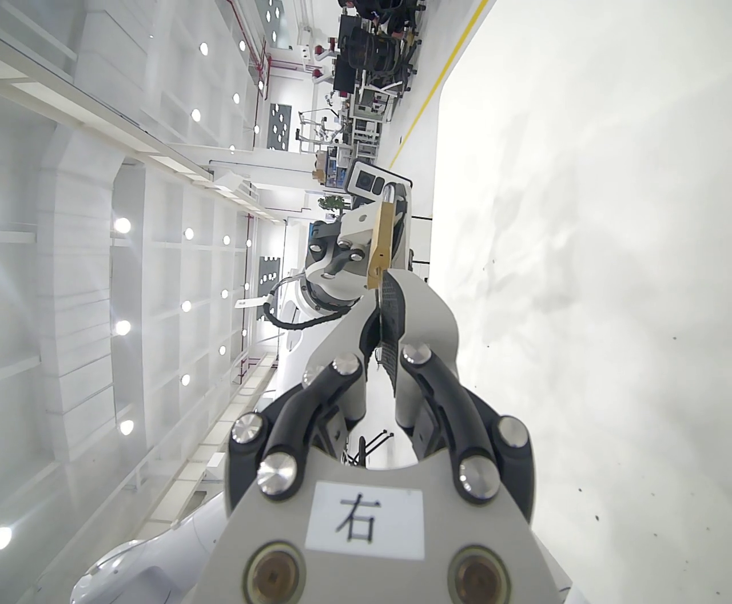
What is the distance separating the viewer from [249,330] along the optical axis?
249.17 inches

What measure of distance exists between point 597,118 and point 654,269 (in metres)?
0.122

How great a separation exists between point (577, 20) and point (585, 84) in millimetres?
62

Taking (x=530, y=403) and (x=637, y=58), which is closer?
(x=637, y=58)

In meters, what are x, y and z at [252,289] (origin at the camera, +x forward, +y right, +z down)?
(6.311, -2.852, -0.052)

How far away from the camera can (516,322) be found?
28.4 cm

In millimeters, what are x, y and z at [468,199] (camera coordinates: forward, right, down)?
(395, 135, -132)

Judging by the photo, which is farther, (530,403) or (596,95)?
(530,403)

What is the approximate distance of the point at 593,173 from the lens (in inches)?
7.80

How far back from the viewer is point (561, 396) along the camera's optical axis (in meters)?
0.224

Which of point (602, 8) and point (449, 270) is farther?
point (449, 270)

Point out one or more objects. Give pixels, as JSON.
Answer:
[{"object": "key", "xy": [379, 298]}]

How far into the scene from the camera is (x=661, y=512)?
142 mm

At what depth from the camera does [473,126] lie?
1.258ft

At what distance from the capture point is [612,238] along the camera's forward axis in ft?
0.601

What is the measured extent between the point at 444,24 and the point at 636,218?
11.823 feet

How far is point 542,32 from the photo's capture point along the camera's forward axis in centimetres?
24.5

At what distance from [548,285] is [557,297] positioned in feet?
0.048
